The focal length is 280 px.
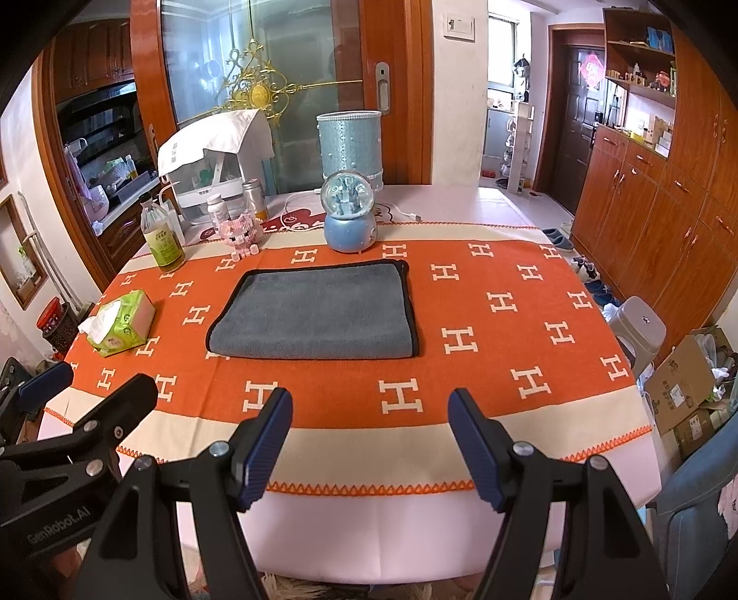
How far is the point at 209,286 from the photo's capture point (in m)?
0.490

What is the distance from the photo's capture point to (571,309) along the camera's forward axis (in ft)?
1.326

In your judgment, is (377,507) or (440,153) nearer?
(377,507)

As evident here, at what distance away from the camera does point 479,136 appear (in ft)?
2.193

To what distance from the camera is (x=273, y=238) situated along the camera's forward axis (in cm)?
59.4

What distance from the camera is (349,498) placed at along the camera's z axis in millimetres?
245

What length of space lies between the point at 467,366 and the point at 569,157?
125.60 inches

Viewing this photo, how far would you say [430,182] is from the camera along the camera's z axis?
2.586 ft

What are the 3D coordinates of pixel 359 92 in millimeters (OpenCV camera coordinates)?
(-30, -633, 607)

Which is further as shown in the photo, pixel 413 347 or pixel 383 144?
pixel 383 144

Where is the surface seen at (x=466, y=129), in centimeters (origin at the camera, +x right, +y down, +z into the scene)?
(28.1, -54.7, 65.6)

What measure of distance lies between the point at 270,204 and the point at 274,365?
0.568m

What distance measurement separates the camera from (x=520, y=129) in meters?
2.128

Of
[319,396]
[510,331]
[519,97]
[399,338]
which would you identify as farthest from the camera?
[519,97]

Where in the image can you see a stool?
[638,332]

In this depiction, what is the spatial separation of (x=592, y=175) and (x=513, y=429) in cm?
220.1

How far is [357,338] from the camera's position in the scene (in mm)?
363

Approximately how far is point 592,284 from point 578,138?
5.844 ft
